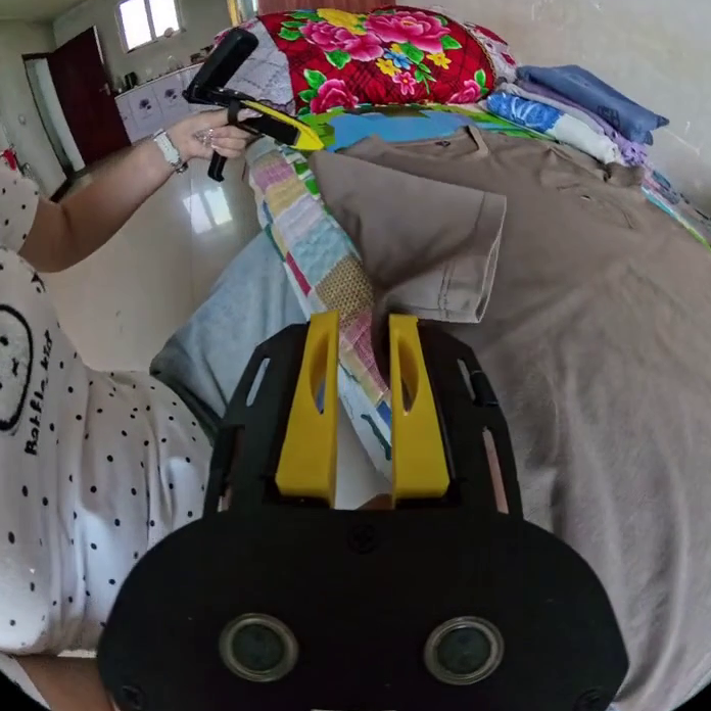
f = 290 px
### Report the depth value at the spot at pixel x=230, y=316. Use a full sentence.
From the viewpoint of this photo, the spot at pixel x=230, y=316 is 44.9 centimeters away.

### Of the spot at pixel x=442, y=427 and the spot at pixel x=529, y=531, is the latter farther from the camera? (Y/N)
N

### What's the camera's distance to the spot at pixel x=289, y=98? Use a full sentence.
The distance between the lens and the spot at pixel x=289, y=98 is 50.6 centimeters.

### How do the spot at pixel x=530, y=419 and the spot at pixel x=135, y=314 compare, which is closer to the camera? Use a full sentence.
In the comparison between the spot at pixel x=530, y=419 and the spot at pixel x=135, y=314, the closer to the camera is the spot at pixel x=530, y=419.

